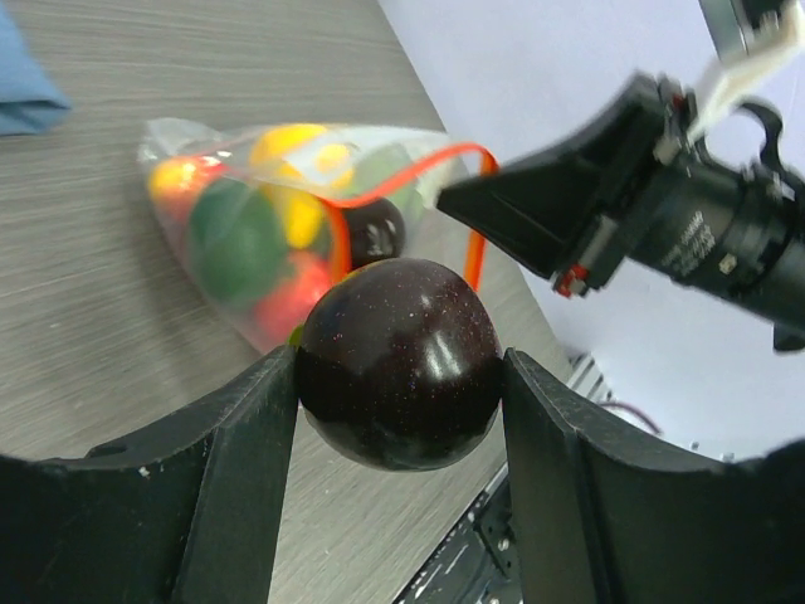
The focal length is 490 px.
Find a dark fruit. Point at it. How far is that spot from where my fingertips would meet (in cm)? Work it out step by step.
Where the fingertips would meet: at (395, 360), depth ≈ 14.9 cm
Dark fruit: at (401, 365), depth ≈ 12.6 cm
Forward = object depth - fingertip depth = 12.6 - 14.9 = -2.3 cm
Right of the fingertips ≈ 0.2 cm
Down from the fingertips ≈ -0.1 cm
Straight-line distance = √(forward² + right² + down²) = √((-2.3)² + 0.2² + (-0.1)²) = 2.3 cm
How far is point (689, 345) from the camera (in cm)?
69.0
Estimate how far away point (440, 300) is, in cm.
13.7
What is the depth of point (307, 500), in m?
0.38
